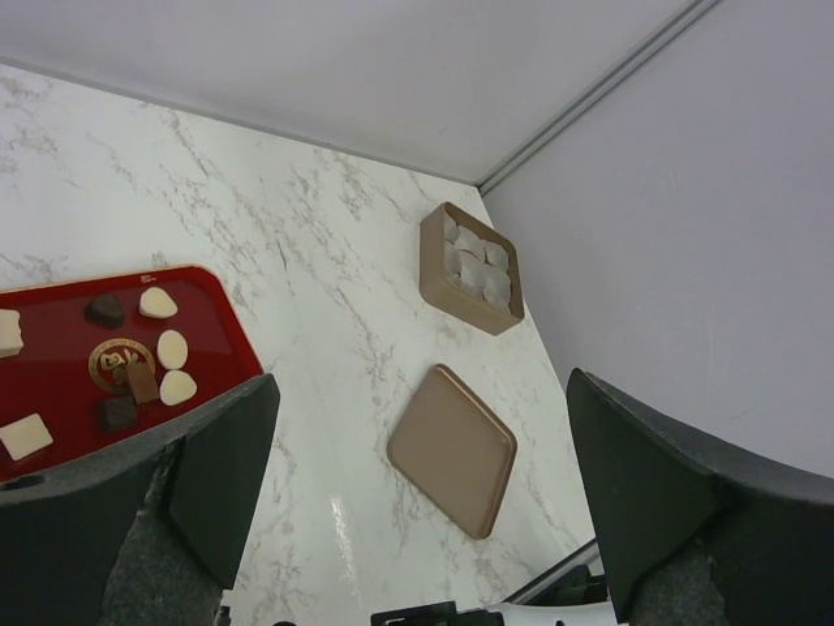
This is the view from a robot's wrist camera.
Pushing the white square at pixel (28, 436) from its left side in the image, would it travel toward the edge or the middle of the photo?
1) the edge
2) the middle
2
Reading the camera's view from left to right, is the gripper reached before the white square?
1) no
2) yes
1
